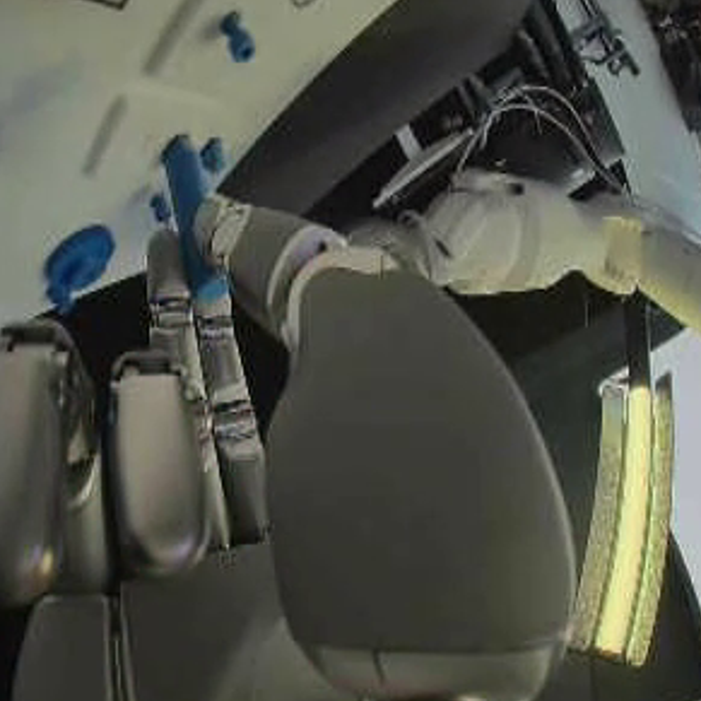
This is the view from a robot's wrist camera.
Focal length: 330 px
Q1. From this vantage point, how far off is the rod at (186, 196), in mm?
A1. Depth: 161 millimeters.

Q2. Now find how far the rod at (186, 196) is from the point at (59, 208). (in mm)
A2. ~87 millimeters

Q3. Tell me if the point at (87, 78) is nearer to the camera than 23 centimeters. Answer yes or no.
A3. yes

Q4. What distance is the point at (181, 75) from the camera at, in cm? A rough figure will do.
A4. Depth: 14 centimeters.

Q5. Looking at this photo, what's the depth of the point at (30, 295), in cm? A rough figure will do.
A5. About 17 centimeters from the camera.

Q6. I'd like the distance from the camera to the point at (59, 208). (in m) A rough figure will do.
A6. Roughly 0.14 meters from the viewpoint.

